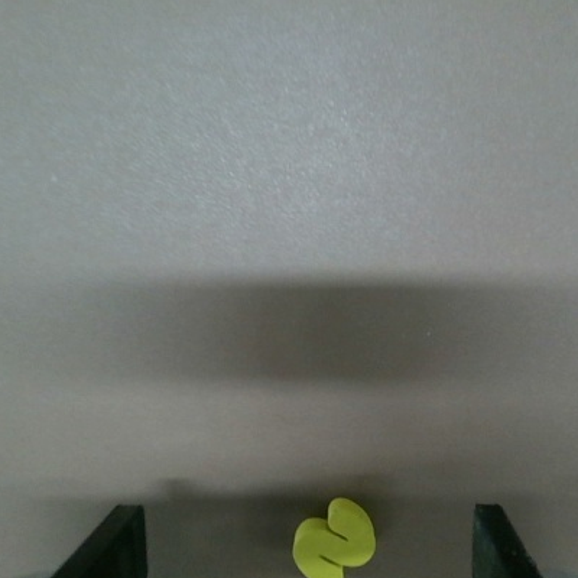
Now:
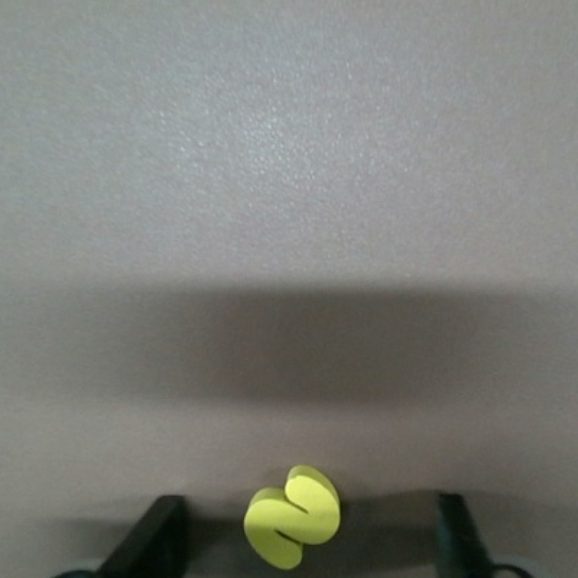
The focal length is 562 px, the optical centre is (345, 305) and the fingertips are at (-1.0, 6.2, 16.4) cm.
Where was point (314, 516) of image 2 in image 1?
[354, 542]
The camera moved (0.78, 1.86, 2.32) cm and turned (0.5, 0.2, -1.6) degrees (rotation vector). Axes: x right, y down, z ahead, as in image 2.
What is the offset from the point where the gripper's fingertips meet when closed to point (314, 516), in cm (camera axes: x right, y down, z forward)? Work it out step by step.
Match in image 1: (354, 542)
Lens distortion: small
Corrected for the turn = (354, 542) rotated by (-0.5, -0.2, 1.6) degrees = (345, 548)
Disparity in y = 548 − 516 = 32 px
Pixels from centre = 548 − 305 = 243 px
Depth = (focal length × move down − pixels from centre × move ahead) / disparity = (562 × 1.86 − 243 × 2.32) / 32 = (1045.32 − 563.76) / 32 = 481.56 / 32 = 15.0 cm
Right of the camera = (x − centre x) × depth / focal length = (314 − 345) × 15.0 / 562 = -0.8 cm
Down from the camera = (y − centre y) × depth / focal length = (516 − 305) × 15.0 / 562 = 5.6 cm
From the fingertips = (right, down, depth) − fingertips = (-0.8, 5.6, 15.0) − (-1.0, 6.2, 16.4) = (0.2, -0.6, -1.4) cm
If I closed now, would that point be between the fingertips? yes
